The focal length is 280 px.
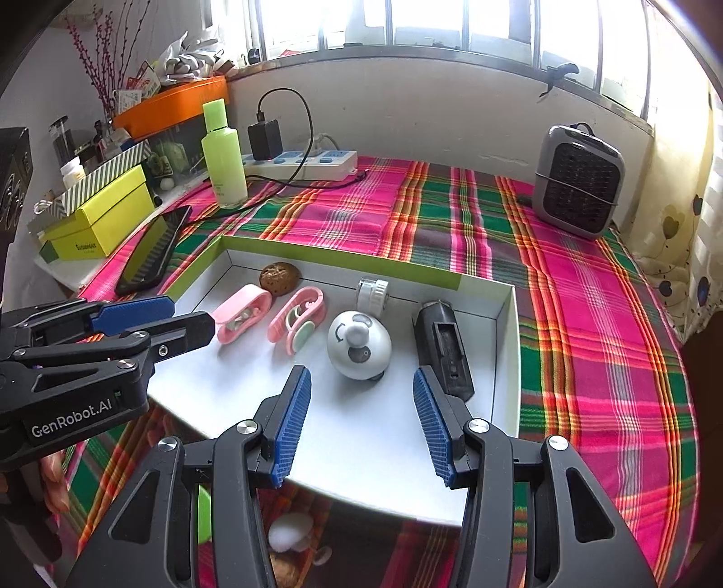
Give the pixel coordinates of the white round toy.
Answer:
(359, 346)

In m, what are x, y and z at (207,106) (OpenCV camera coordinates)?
(-0.186, -0.240, 0.239)

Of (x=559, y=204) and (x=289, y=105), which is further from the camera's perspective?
(x=289, y=105)

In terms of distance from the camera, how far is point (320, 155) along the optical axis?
0.391 m

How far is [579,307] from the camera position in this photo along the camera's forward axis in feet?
0.628

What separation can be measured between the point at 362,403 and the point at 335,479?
47 mm

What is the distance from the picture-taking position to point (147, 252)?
0.266 metres

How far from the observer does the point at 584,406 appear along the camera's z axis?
13.3 centimetres

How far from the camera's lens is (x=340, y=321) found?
0.168 meters

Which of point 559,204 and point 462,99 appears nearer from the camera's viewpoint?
point 559,204

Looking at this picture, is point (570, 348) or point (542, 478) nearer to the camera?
point (542, 478)

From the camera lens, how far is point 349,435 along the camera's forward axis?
0.140 metres

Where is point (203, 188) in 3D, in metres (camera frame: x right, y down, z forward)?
(-0.280, -0.207, 0.414)

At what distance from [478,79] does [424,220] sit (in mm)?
350

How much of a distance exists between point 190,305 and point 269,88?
0.533 meters

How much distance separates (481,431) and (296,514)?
0.092 meters

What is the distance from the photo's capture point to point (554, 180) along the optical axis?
9.57 inches

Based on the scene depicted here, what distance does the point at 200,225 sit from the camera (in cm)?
31.3
